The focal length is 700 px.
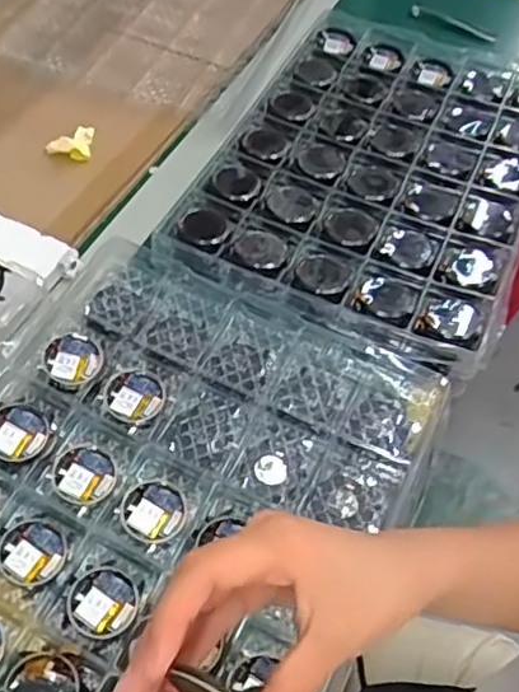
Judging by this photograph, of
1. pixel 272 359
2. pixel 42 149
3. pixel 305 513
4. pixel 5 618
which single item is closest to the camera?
pixel 5 618

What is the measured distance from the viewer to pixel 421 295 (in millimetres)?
623

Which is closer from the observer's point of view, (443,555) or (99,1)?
(443,555)

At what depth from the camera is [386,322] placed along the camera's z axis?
59.4 centimetres

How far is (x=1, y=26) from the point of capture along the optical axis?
2.686 feet

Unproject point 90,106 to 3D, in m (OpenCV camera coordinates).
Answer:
(-0.182, -0.258, 0.763)

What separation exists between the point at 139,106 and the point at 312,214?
248 millimetres

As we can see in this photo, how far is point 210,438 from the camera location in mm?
515

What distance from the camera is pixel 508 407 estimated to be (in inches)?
57.26

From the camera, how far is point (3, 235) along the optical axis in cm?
64.0

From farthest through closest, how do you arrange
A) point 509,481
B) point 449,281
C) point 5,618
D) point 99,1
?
point 509,481 > point 99,1 > point 449,281 > point 5,618

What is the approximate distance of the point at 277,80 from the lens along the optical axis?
789 mm

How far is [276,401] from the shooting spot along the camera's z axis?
1.747ft

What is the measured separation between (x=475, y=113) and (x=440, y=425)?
41.5 centimetres

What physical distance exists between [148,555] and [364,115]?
519 millimetres

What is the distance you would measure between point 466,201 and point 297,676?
1.736ft

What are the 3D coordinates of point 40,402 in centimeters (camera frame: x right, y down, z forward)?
(-16.1, 4.2, 50.9)

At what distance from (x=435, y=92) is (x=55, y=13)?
46.4 centimetres

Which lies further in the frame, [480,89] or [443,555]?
[480,89]

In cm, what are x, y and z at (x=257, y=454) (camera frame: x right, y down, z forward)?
(-0.2, 8.0, 51.3)

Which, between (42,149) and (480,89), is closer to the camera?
(42,149)

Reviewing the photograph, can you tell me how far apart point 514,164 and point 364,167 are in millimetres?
154

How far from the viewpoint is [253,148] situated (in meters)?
0.712
